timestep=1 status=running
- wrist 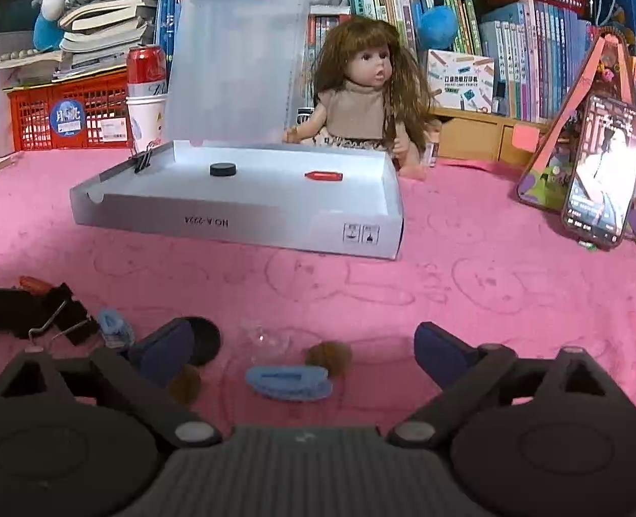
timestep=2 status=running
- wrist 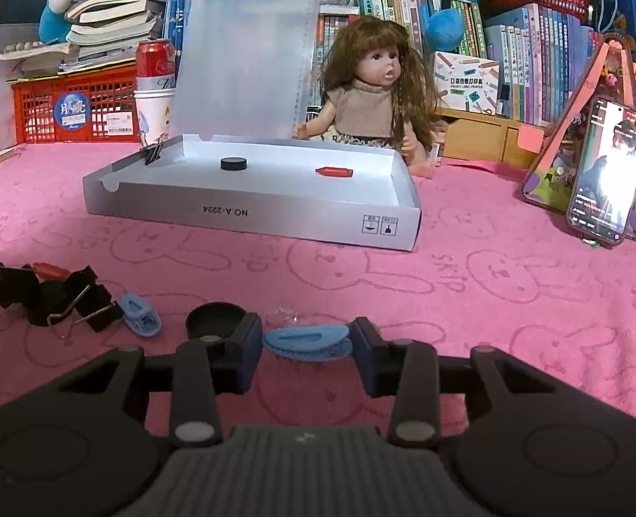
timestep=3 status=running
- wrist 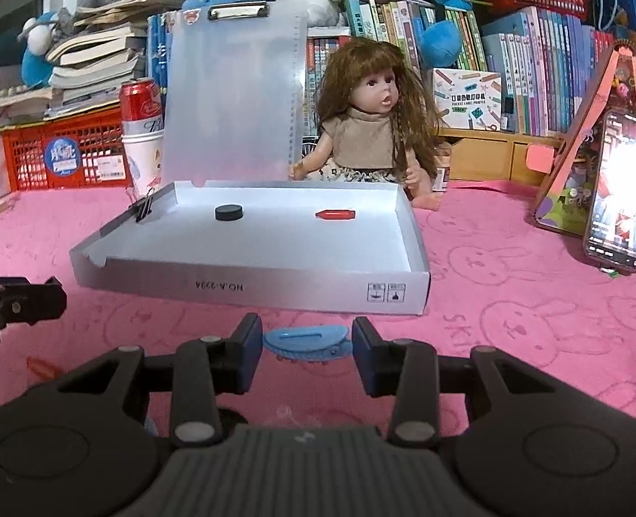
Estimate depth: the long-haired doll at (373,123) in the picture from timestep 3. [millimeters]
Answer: 479 mm
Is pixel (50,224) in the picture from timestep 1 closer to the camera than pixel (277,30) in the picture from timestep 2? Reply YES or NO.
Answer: YES
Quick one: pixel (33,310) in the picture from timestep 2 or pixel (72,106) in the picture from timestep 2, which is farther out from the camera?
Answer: pixel (72,106) in the picture from timestep 2
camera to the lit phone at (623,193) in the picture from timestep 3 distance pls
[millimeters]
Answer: 293 mm
